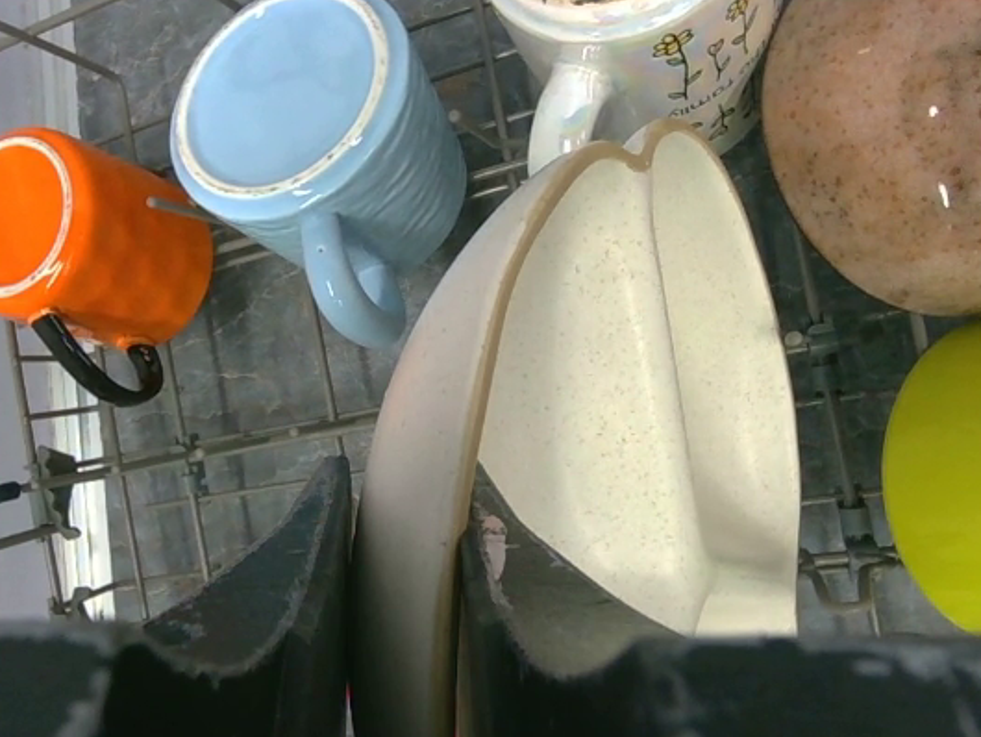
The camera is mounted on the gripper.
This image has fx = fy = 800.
1. Could you figure out which of the white patterned mug at pixel (626,2) and the cream three-section plate is farther away? Return JSON.
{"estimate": "white patterned mug"}
2. Need to know the nearer one: the light-blue mug at pixel (311,95) or the tan bowl. Return JSON.
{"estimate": "tan bowl"}
3. Distance of the orange mug at pixel (71,234) from the lens? I need it in centimeters. Round it. Return JSON.
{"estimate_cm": 32}
